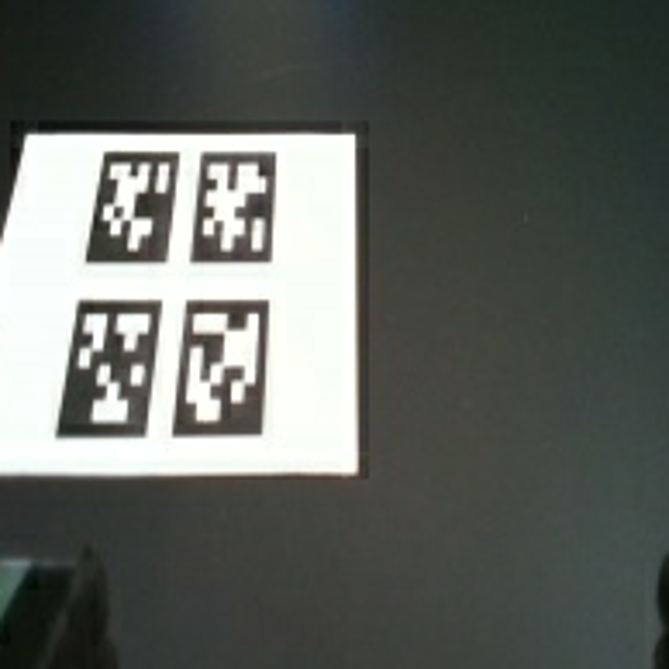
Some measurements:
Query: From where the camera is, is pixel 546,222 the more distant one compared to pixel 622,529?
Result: yes
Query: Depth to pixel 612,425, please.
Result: around 11.3 inches
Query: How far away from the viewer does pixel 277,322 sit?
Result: around 12.2 inches
